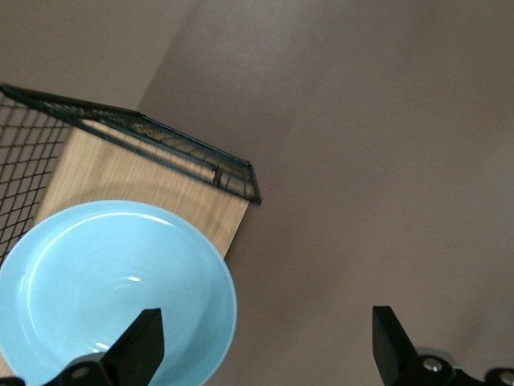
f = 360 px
Only counting the approach direction, the pale blue plate seen at (x=101, y=262) is forward of the fingertip plane by 4.8 inches.
With respect to the gripper tips, the lateral displacement of the pale blue plate seen at (x=101, y=262) is 5.6 inches left.
